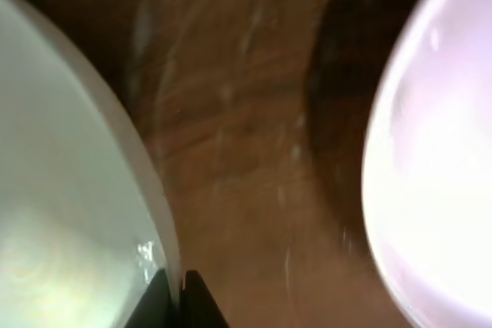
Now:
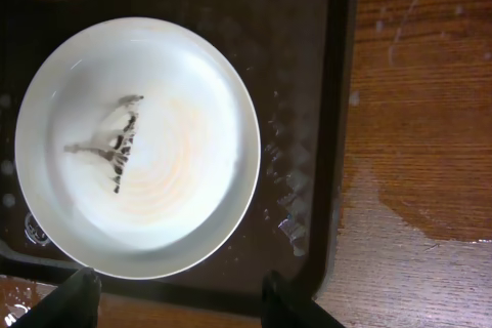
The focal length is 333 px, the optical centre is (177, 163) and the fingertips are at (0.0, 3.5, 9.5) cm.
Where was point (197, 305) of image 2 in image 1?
out of view
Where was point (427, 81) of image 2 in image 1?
[230, 203]
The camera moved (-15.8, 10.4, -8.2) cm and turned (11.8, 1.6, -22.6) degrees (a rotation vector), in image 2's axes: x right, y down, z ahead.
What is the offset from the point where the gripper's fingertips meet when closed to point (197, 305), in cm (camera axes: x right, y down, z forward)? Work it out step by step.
Same point in image 1: out of view, so can't triangulate
Depth ~ 24.6 cm
Right of the camera = (x - centre x) * depth / focal length = (197 - 177) * 24.6 / 333 = 1.5 cm
Down from the camera = (y - centre y) * depth / focal length = (305 - 163) * 24.6 / 333 = 10.5 cm
Offset = (right, down, depth) - fingertips = (1.5, 10.5, 24.6) - (0.0, 3.5, 9.5) = (1.5, 7.0, 15.1) cm
Between the fingers? no
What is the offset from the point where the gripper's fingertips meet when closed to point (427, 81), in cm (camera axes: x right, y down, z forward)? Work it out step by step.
Same point in image 1: (230, 203)
Lens distortion: small
With the camera's turn undone = (230, 203) rotated by (-11.8, -1.6, 22.6) degrees = (189, 290)
Shift in x = 189 - 427 = -238 px
Pixels from centre = 189 - 177 = 12 px
Depth = (focal length * move right - pixels from centre * move ahead) / shift = (333 * (-15.8) - 12 * (-8.2)) / (-238) = (-5261.4 - (-98.4)) / (-238) = -5163 / (-238) = 21.7 cm
Right of the camera ~ 16.5 cm
Down from the camera ~ -5.4 cm
Offset = (right, down, depth) - fingertips = (16.5, -5.4, 21.7) - (0.0, 3.5, 9.5) = (16.5, -8.9, 12.2) cm
Between the fingers? no
